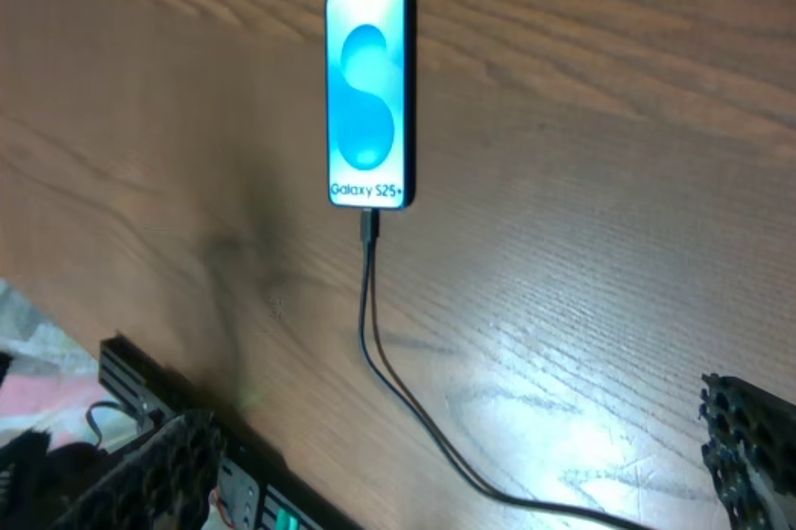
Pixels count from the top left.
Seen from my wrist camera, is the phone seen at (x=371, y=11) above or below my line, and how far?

up: 3.3 in

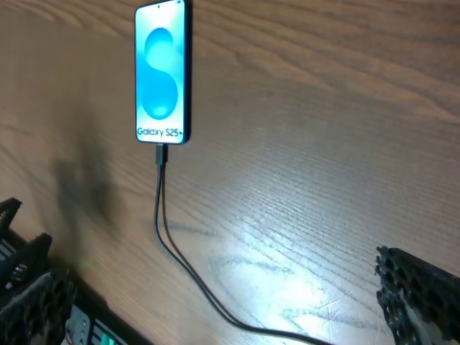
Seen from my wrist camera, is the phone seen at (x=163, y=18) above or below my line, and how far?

up: 3.2 in

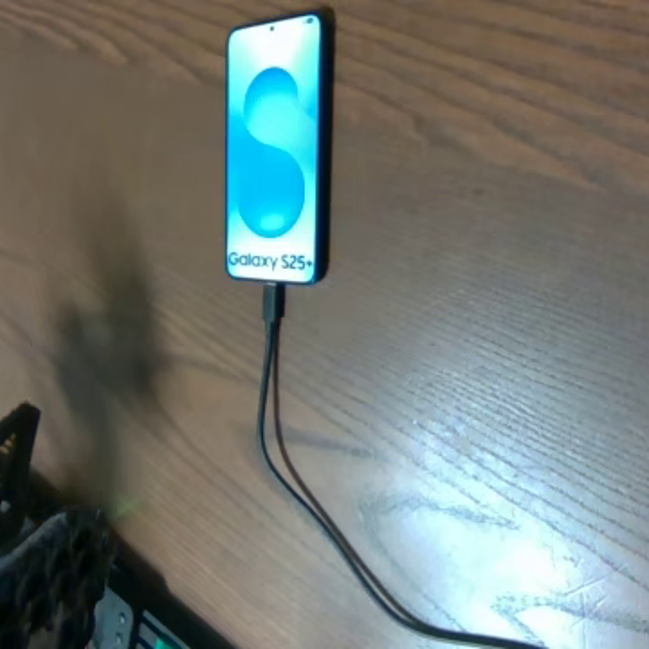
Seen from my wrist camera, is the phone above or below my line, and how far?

up: 1.8 in

